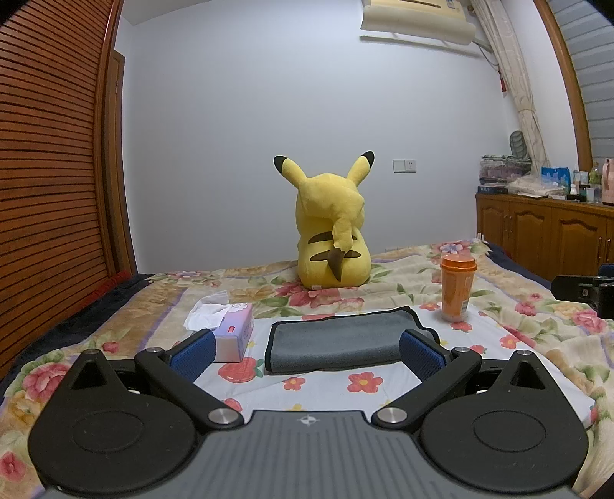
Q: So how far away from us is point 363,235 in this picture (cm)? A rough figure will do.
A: 192 cm
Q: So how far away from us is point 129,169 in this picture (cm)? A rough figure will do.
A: 170 cm
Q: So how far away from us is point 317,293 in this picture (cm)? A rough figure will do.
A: 83 cm
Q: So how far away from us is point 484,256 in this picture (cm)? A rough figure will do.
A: 102 cm
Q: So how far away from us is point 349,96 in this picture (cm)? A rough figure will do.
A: 168 cm
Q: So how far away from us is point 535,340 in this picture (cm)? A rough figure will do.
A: 44 cm
